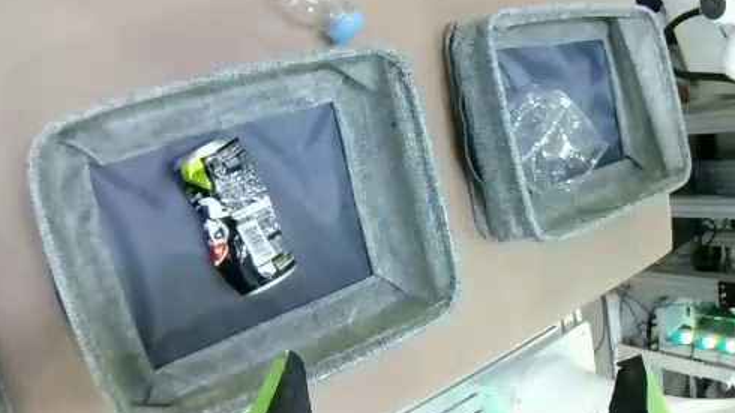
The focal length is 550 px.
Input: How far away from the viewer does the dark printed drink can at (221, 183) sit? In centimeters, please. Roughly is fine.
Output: Approx. 36 cm
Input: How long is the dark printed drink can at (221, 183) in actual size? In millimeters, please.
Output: Approx. 111 mm
